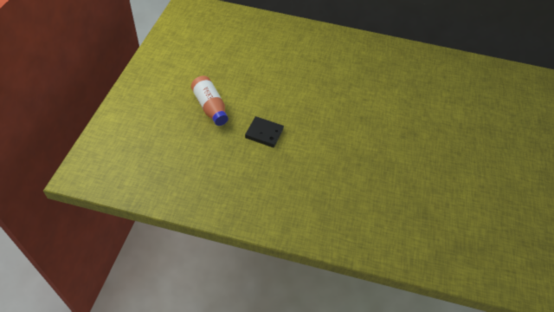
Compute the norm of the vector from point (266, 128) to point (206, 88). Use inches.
6.0
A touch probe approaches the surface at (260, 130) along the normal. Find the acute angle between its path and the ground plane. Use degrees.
90
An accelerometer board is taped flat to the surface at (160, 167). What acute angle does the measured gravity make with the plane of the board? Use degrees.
90
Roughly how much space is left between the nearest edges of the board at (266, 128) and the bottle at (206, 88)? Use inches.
1.8
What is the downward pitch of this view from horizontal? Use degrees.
53
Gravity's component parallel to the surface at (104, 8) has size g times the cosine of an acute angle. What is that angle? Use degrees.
0
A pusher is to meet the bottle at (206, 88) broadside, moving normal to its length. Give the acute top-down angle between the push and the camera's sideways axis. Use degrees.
32
